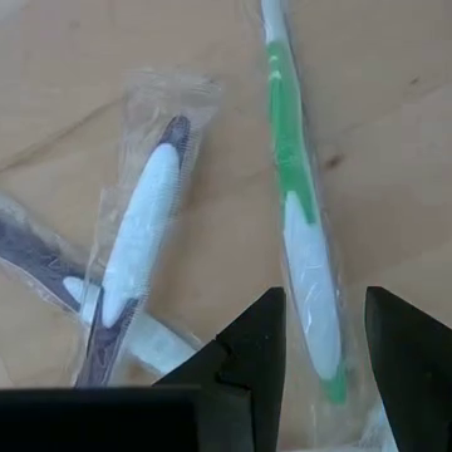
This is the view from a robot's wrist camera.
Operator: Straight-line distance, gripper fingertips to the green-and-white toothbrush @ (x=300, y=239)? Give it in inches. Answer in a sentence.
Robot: The straight-line distance between the gripper tips and the green-and-white toothbrush @ (x=300, y=239) is 1.0 inches.
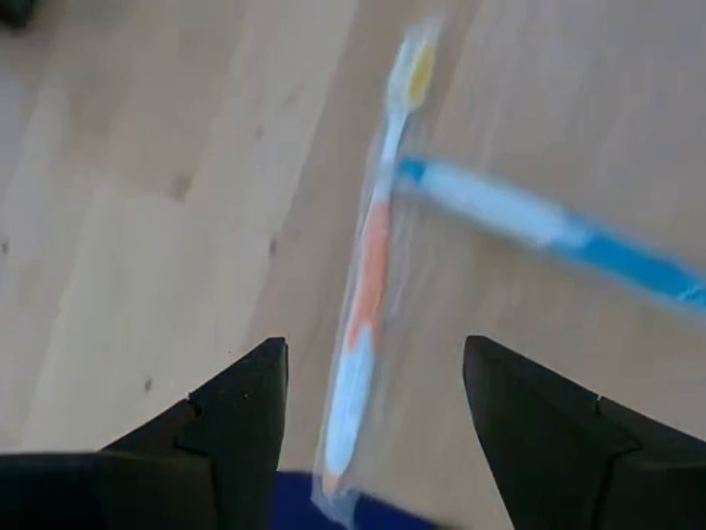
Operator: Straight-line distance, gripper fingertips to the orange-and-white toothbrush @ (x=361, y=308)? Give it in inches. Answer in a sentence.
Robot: The straight-line distance between the gripper tips and the orange-and-white toothbrush @ (x=361, y=308) is 3.3 inches.
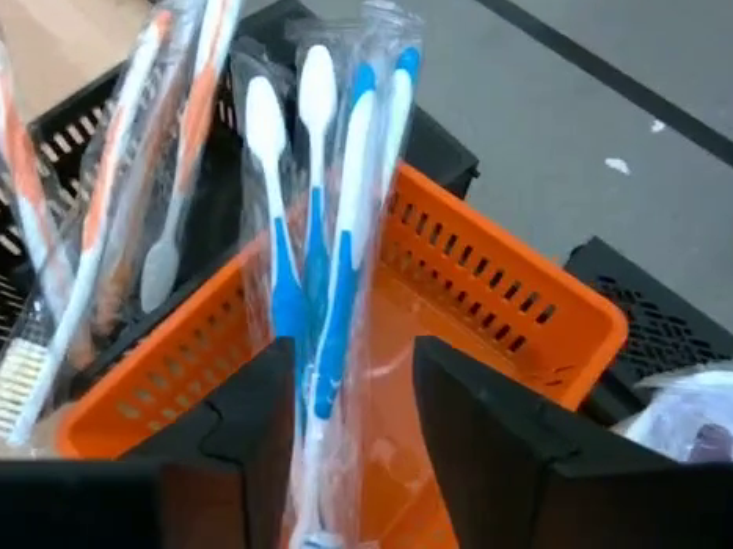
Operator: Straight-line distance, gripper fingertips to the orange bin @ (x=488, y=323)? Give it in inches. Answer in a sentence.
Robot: The straight-line distance between the gripper tips and the orange bin @ (x=488, y=323) is 4.7 inches.
